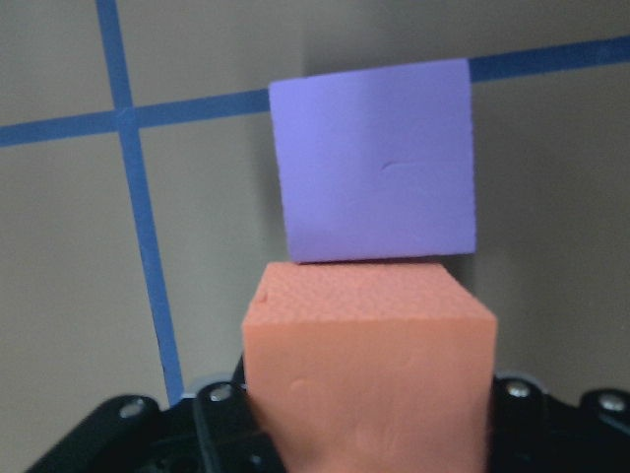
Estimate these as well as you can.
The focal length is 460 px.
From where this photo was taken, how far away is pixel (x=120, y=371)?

Around 0.224 metres.

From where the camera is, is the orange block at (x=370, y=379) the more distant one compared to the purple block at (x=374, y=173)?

No.

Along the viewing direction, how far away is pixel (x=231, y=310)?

Around 0.216 metres.

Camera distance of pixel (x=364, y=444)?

Around 0.113 metres.

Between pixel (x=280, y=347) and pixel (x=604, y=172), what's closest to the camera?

Pixel (x=280, y=347).

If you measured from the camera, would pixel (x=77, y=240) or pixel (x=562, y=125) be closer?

Pixel (x=562, y=125).

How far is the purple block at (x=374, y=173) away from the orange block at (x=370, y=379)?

Around 0.061 metres.

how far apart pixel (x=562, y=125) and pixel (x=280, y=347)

Around 0.154 metres.

